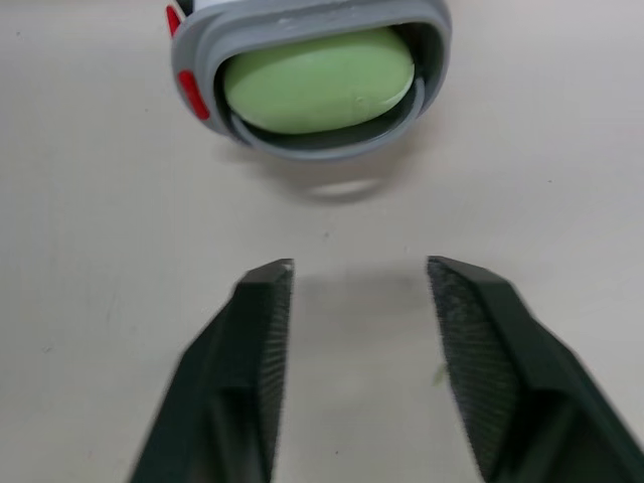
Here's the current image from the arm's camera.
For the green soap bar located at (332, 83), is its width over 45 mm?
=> no
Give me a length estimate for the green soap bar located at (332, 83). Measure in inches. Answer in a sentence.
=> The object referred to as the green soap bar located at (332, 83) is roughly 2 in long.
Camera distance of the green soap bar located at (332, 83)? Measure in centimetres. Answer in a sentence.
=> The green soap bar located at (332, 83) is at a depth of 9 cm.
